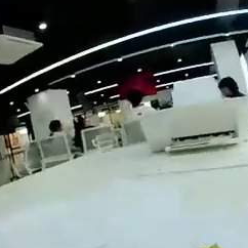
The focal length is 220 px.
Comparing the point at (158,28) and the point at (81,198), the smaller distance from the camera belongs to the point at (81,198).
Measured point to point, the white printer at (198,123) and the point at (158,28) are 365 cm apart.
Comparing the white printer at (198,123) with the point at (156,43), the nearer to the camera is the white printer at (198,123).
